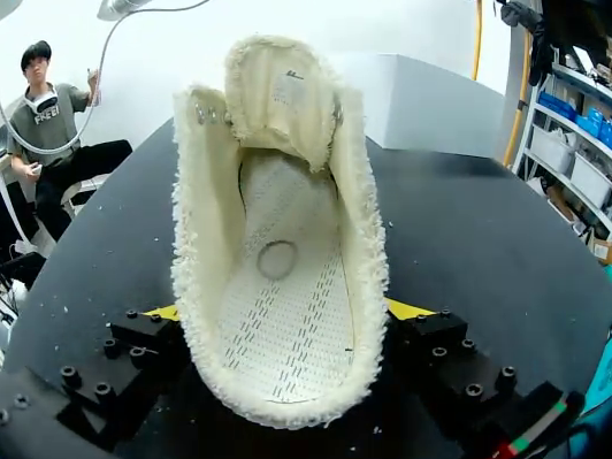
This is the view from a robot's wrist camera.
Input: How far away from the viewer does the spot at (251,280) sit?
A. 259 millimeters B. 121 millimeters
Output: B. 121 millimeters
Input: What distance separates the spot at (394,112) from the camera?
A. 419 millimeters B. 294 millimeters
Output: B. 294 millimeters
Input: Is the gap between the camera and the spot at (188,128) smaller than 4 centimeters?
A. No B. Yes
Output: A. No
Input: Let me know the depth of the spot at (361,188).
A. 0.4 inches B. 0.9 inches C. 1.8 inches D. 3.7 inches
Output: D. 3.7 inches
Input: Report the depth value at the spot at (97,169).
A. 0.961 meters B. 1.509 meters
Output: A. 0.961 meters
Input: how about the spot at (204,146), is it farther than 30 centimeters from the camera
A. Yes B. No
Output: B. No
